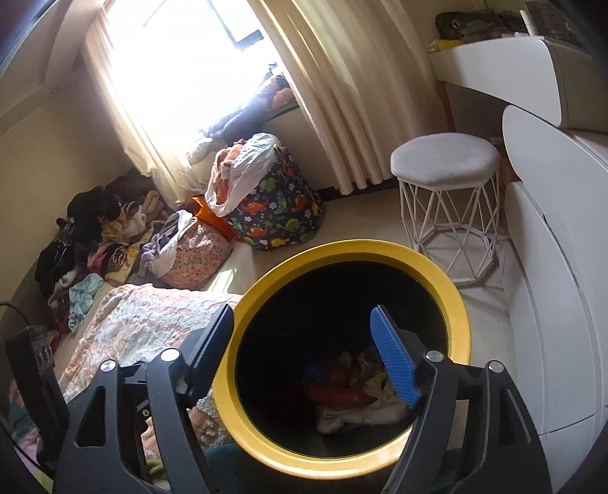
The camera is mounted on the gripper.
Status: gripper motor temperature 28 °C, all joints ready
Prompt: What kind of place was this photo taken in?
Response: It is a cluttered room in a home, with piles of clothes and fabric around.

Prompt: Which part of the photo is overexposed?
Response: The window area

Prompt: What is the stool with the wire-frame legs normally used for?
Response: Sitting on

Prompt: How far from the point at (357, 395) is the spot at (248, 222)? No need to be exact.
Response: 3 ft

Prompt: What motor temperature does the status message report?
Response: 28 °C

